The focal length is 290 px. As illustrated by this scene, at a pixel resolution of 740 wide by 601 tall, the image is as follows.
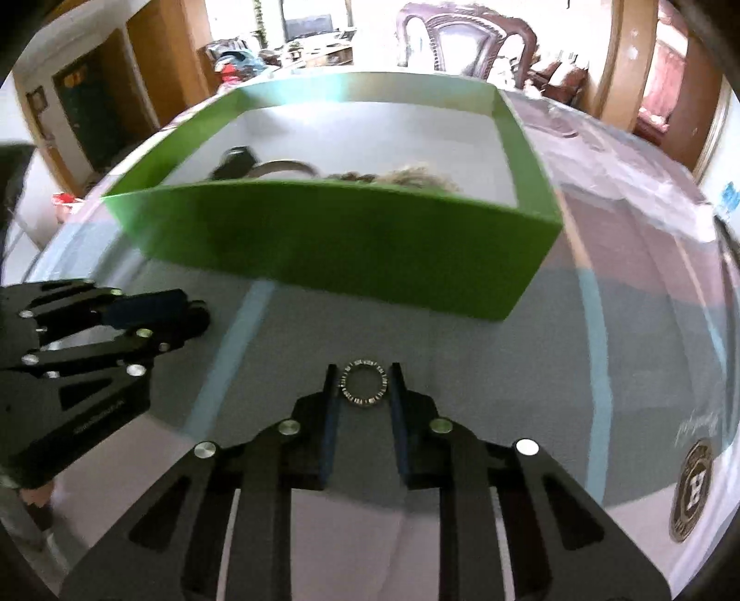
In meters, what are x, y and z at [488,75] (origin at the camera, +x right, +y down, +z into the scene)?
(0.374, -0.688, 0.602)

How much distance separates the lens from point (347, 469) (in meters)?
0.11

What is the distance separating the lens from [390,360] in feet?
0.44

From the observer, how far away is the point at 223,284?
0.544ft

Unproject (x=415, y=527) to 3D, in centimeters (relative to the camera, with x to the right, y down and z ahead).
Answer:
(2.1, 9.7, 9.2)

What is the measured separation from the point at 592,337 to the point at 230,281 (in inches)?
9.00

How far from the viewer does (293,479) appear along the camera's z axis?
0.06 metres

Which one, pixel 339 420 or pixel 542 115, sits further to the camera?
pixel 542 115

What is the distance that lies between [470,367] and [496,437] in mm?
37

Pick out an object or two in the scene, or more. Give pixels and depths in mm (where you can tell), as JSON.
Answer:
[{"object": "silver studded ring", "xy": [363, 401]}, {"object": "green box", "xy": [333, 231], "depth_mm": 114}, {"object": "round logo", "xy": [695, 490]}]

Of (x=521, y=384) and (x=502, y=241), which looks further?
(x=521, y=384)

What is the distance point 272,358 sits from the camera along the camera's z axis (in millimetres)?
138

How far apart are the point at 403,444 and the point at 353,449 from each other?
0.146ft

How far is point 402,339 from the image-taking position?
140 millimetres

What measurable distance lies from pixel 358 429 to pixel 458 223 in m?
0.10

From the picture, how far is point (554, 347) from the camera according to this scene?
131 millimetres

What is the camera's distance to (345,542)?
8.9 centimetres

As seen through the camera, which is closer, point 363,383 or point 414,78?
point 363,383
